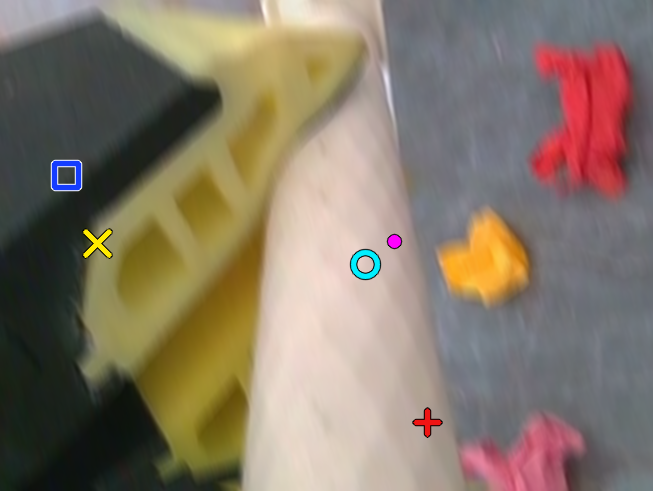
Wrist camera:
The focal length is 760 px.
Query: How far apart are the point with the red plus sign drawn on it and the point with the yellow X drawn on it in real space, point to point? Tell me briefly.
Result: 4.3 centimetres or so.
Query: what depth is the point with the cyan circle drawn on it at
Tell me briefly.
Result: 8.8 centimetres or so.
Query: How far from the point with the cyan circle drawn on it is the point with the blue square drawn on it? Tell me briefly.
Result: approx 3.5 centimetres
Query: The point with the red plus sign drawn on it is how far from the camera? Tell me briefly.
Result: Around 7.3 centimetres.
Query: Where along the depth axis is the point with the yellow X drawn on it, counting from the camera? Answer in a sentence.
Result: The depth is 8.9 centimetres.
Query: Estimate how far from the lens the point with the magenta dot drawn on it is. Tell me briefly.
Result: Around 9.4 centimetres.
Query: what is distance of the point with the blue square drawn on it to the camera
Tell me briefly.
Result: Maybe 8.7 centimetres.
